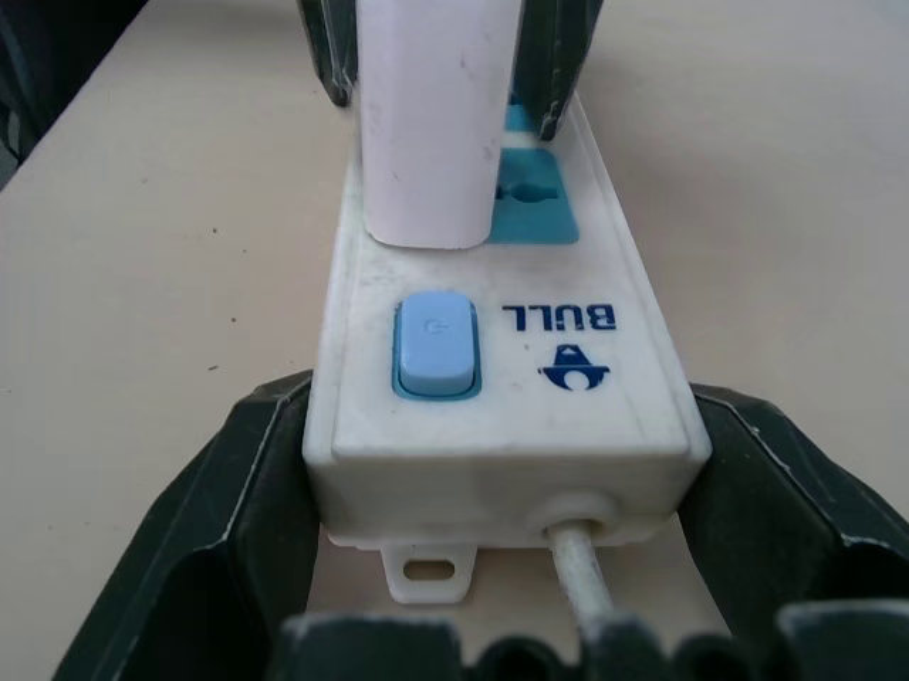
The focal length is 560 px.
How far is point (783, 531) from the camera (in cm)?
6.4
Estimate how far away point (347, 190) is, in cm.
11.0
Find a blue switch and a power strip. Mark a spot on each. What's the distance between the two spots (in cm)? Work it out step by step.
Blue switch: at (435, 345), depth ~ 8.0 cm
Power strip: at (497, 426), depth ~ 7.5 cm
Gap across the image ~ 1.4 cm
Depth gap = 8.0 - 7.5 = 0.5 cm
Total distance = sqrt(gap across the image**2 + depth gap**2) = sqrt(1.4**2 + 0.5**2) = 1.5 cm
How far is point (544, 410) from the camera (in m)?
0.077
